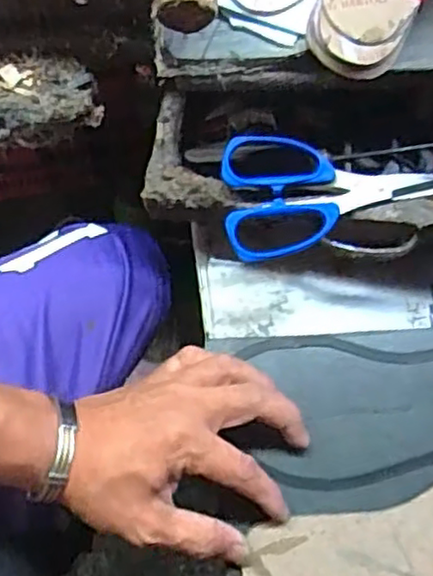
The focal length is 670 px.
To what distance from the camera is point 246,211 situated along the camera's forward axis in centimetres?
46.3

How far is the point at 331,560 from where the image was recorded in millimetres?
465

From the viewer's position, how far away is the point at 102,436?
0.431 m

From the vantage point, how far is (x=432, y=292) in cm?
54.2

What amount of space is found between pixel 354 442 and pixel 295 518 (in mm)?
63

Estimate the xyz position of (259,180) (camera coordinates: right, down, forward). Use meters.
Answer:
(0.030, -0.075, 0.460)

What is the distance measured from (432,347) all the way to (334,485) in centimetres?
12.0

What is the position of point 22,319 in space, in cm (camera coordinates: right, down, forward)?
(-14.5, 2.1, 50.6)

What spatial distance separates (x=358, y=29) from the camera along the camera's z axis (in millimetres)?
384

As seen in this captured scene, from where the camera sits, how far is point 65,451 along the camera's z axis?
0.425 meters

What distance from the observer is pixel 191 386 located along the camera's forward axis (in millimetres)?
456

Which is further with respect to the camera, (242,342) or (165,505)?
(242,342)

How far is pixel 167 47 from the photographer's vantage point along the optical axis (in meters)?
0.405

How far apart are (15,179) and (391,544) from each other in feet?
2.404

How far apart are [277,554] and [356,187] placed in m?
0.242

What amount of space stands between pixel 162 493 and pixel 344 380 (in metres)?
0.152

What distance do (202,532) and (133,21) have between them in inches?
13.10

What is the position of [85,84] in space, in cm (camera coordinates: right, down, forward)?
(-9.7, -15.0, 47.3)

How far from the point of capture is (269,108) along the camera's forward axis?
48.4 centimetres
